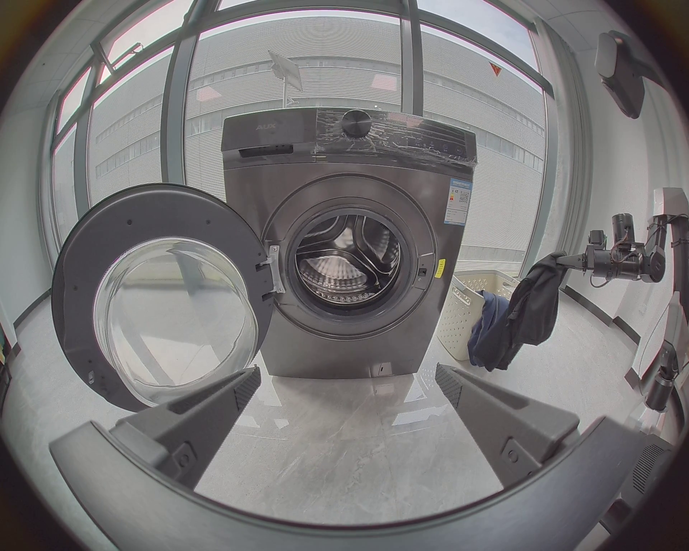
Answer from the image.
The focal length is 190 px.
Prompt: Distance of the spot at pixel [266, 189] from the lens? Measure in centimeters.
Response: 36.5 cm

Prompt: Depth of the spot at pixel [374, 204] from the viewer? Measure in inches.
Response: 15.7 in

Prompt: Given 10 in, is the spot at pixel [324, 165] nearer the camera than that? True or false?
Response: false

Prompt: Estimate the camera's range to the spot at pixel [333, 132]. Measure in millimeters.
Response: 316 mm

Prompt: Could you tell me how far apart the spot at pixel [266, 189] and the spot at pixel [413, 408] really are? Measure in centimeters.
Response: 81.2 cm

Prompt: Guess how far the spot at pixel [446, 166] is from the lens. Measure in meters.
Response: 0.353 m

